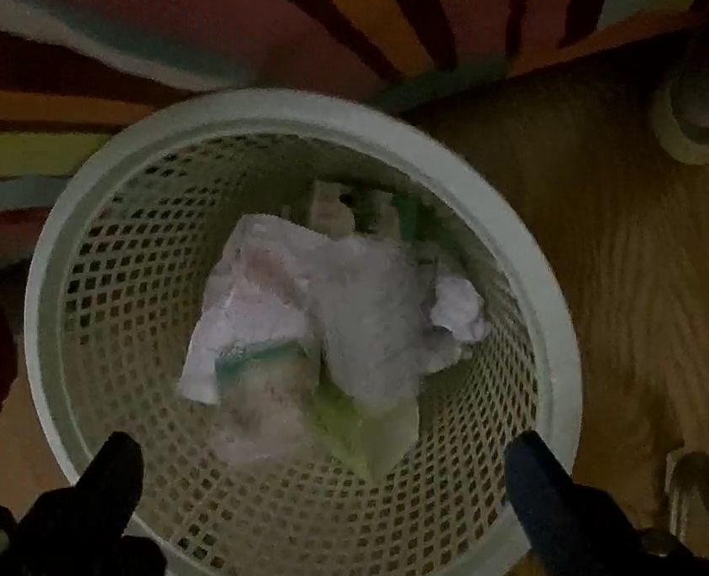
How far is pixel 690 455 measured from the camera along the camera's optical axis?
1.140ft

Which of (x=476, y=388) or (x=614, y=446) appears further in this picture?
(x=614, y=446)

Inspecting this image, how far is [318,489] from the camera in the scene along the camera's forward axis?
29.6cm

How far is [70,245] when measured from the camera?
0.204 meters

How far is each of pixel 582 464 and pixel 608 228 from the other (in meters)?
0.205

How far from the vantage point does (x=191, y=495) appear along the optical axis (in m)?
0.272

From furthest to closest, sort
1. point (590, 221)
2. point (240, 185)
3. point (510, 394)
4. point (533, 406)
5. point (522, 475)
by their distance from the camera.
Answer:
point (590, 221)
point (240, 185)
point (510, 394)
point (533, 406)
point (522, 475)

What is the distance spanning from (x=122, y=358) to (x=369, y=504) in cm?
16.5

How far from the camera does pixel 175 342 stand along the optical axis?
0.313 metres

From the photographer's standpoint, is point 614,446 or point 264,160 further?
point 614,446

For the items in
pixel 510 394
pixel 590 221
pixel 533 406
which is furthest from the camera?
pixel 590 221

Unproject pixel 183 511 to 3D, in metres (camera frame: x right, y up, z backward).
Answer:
(-0.096, -0.126, -0.260)

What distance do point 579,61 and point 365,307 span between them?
263mm

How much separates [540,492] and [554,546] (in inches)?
0.49

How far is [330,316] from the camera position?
0.916 ft

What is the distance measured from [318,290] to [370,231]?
0.197ft

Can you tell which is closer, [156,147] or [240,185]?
[156,147]

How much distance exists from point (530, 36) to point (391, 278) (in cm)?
14.7

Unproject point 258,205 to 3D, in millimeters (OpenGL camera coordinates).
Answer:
(-58, 51, -309)

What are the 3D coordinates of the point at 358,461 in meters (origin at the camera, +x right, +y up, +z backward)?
(0.003, -0.108, -0.309)

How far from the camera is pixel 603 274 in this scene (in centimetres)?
37.6

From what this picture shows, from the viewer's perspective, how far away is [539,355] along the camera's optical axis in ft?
0.575

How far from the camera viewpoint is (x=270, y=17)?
12.6 centimetres
